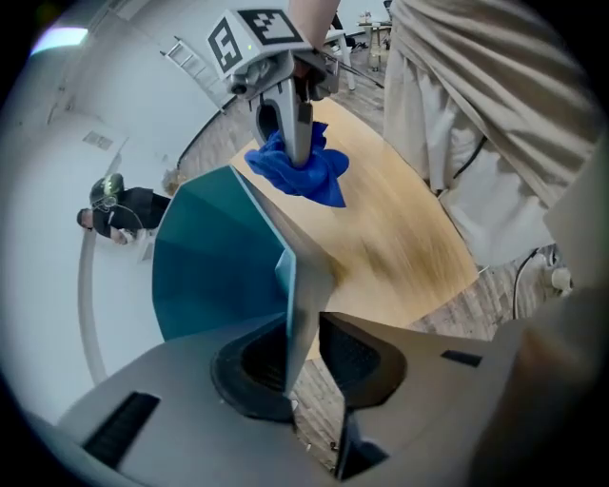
i need the depth for the surface at (x=417, y=236)
A. 52.0 inches
B. 31.9 inches
C. 11.9 inches
D. 19.5 inches
C.
Compute the depth of the surface at (x=331, y=153) in camera coordinates.
A. 12.9 inches
B. 7.3 inches
B.
quick q: the surface at (x=195, y=148) farther from cam than the surface at (x=412, y=167)?
A. No
B. Yes
B.
Pick the nearer of the surface at (x=326, y=145) and the surface at (x=247, y=168).
A. the surface at (x=247, y=168)
B. the surface at (x=326, y=145)
B.
is the surface at (x=387, y=275) closer than 20 inches to the camera
A. Yes
B. No
A.
How far would I have to move to get from the surface at (x=387, y=275) to the surface at (x=326, y=145) in a straight line?
A. 17.1 inches
B. 8.4 inches
C. 34.8 inches
A.
How far off is the surface at (x=247, y=168) from the surface at (x=417, y=236)?
A. 36.0 inches
B. 24.5 inches
B.
Distance from the surface at (x=195, y=148) to the surface at (x=412, y=167)?
A. 157.8 inches
B. 102.5 inches
C. 66.6 inches
D. 43.3 inches
A.
